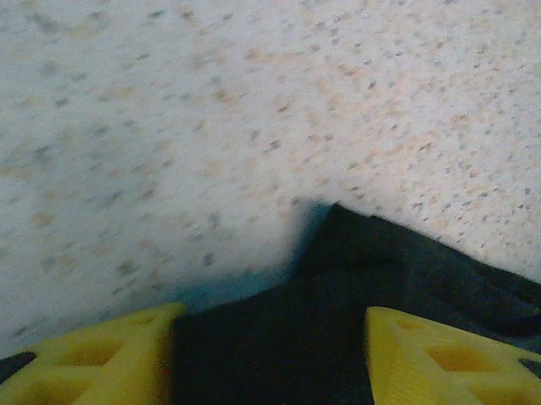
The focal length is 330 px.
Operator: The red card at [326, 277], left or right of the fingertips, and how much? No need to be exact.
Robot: not in the image
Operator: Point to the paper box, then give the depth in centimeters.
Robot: not visible
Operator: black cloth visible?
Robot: yes
